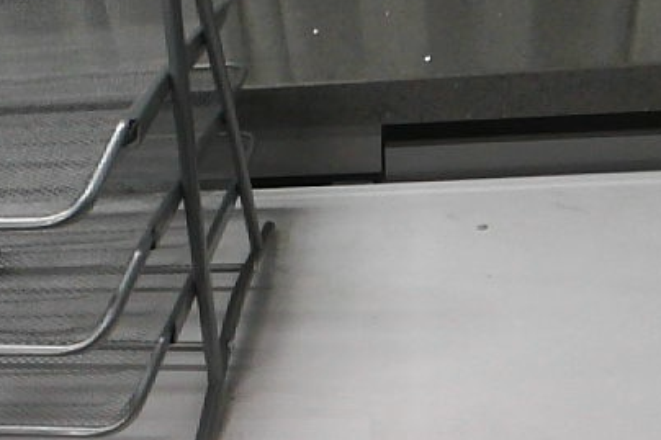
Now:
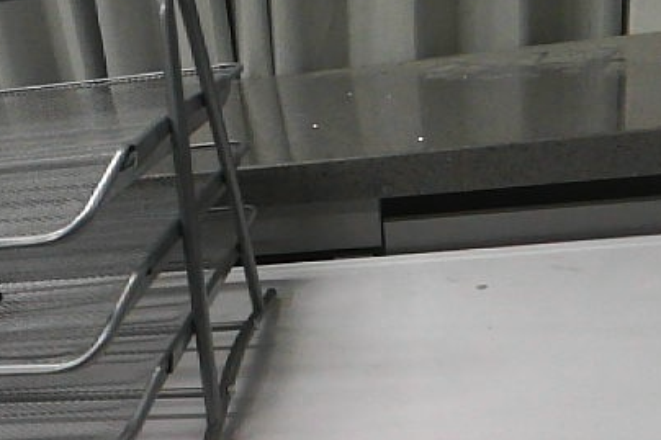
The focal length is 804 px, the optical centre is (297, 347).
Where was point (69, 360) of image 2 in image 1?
[72, 342]
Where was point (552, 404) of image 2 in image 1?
[548, 369]
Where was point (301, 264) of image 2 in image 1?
[300, 189]
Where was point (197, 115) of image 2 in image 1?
[196, 52]
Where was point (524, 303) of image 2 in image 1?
[524, 248]
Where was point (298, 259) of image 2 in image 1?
[297, 183]
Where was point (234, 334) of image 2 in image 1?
[234, 277]
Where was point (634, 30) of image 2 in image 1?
out of view
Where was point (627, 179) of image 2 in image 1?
[638, 111]
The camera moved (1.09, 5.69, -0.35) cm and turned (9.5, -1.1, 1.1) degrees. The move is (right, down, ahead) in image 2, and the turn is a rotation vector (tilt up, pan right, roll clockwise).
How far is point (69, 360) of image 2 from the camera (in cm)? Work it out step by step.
In image 1: (72, 342)
Lens distortion: small
Without the rotation = (72, 342) rotated by (-9.5, 1.1, -1.1) degrees = (87, 480)
Shift in y = 480 - 360 = 120 px
Pixels from centre = 480 - 347 = 133 px
Depth = (focal length * move down - pixels from centre * move ahead) / shift = (804 * 5.69 - 133 * (-0.35)) / 120 = (4574.76 - (-46.55)) / 120 = 4621.31 / 120 = 38.5 cm
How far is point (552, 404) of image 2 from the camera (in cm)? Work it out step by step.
In image 1: (548, 369)
Lens distortion: small
Without the rotation = (548, 369) rotated by (-9.5, 1.1, -1.1) degrees = (571, 500)
Shift in y = 500 - 404 = 96 px
Pixels from centre = 500 - 347 = 153 px
Depth = (focal length * move down - pixels from centre * move ahead) / shift = (804 * 5.69 - 153 * (-0.35)) / 96 = (4574.76 - (-53.55)) / 96 = 4628.31 / 96 = 48.2 cm
